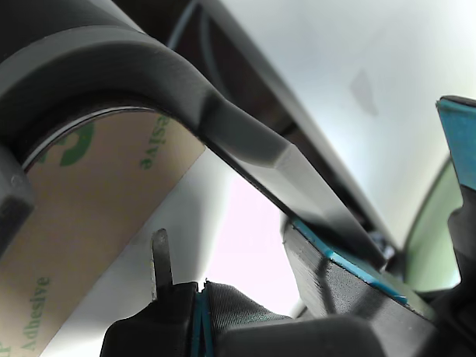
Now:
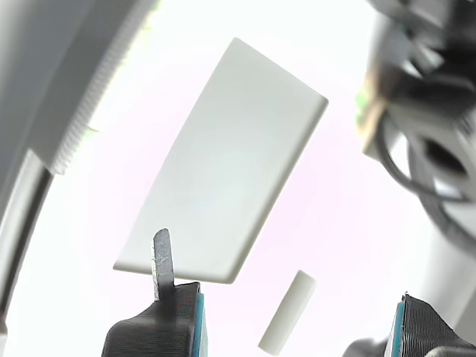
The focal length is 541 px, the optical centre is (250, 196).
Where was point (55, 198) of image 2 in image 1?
out of view
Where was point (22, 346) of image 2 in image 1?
out of view
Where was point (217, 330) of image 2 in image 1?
out of view
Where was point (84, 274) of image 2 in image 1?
out of view
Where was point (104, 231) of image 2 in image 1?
out of view
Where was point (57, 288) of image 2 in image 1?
out of view
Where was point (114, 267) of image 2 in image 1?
out of view
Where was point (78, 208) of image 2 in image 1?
out of view
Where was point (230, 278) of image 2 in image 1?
out of view
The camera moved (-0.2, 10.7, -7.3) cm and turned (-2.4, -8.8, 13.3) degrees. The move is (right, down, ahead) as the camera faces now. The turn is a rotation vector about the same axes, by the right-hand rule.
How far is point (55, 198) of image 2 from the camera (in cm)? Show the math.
Same point in image 1: out of view, so can't triangulate
Depth ≈ 17.9 cm
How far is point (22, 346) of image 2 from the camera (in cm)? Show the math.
Same point in image 1: out of view, so can't triangulate
Depth ≈ 18.7 cm
